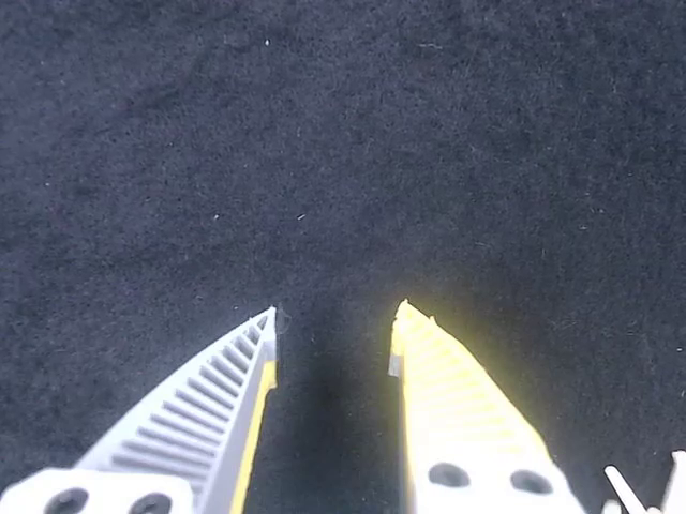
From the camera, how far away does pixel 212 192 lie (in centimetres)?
15.2

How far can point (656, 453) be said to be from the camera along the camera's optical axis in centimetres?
18.4

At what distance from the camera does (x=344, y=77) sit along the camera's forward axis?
157 millimetres

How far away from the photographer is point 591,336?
17.6cm

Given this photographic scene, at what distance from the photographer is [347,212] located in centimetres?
16.0

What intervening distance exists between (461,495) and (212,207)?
110 millimetres

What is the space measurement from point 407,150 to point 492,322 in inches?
2.62

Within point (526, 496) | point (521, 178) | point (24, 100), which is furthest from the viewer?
point (521, 178)

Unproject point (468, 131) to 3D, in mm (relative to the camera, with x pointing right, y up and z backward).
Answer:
(47, 40, -165)

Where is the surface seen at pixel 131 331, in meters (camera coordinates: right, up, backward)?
(-0.061, -0.025, -0.150)

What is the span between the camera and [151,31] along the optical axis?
14.8cm

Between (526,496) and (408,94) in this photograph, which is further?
(408,94)

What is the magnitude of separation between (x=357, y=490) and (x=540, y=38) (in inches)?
6.53

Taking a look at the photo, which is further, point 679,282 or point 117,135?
point 679,282

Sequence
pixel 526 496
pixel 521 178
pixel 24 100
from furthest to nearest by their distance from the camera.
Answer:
1. pixel 521 178
2. pixel 24 100
3. pixel 526 496

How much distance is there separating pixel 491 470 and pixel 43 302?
13.2 cm

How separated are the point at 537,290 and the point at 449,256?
3.5cm

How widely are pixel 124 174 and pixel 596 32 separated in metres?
0.165

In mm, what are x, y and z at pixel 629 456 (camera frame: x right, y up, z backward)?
(112, -77, -182)

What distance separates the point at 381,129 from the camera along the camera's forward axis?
0.160 meters

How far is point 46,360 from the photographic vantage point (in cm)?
14.6

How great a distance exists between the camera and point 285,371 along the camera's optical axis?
0.523 feet
